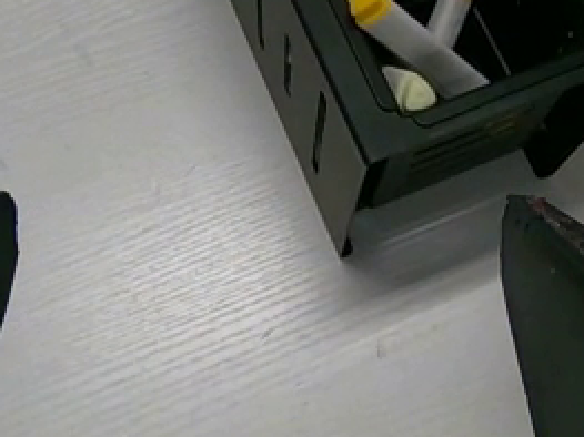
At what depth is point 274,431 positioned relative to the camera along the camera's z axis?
1.221 ft

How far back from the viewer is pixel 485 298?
1.274 feet

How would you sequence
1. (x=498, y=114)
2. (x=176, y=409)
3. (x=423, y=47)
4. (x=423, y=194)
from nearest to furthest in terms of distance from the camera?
1. (x=498, y=114)
2. (x=423, y=47)
3. (x=176, y=409)
4. (x=423, y=194)

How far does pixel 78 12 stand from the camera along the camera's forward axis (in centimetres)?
42.3

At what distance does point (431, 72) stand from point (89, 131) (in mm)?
175

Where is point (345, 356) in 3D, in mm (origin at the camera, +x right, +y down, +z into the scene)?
(23, 58, 381)

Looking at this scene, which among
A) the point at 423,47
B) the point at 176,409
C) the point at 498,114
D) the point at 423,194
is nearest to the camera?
the point at 498,114

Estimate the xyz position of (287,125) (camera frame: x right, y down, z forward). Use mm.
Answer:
(-2, -43, 397)

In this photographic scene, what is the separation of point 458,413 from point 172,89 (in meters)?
0.194

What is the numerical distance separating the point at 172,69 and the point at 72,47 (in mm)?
51

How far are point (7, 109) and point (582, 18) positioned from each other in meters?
0.262

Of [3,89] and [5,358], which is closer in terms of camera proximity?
[5,358]

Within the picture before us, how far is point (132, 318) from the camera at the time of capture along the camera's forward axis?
38.4cm

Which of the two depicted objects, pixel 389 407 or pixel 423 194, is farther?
pixel 423 194

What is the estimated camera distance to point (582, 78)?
277mm

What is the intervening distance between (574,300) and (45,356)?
0.305 metres

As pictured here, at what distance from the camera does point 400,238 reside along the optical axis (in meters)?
0.395

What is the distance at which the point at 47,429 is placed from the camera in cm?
37.1

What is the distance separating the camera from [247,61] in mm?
417

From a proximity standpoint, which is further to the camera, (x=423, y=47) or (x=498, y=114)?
(x=423, y=47)

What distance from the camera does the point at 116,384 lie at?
37.6 centimetres

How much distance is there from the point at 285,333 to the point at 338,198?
7.7 centimetres

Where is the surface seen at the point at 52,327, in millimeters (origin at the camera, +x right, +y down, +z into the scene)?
(-103, 46, 382)
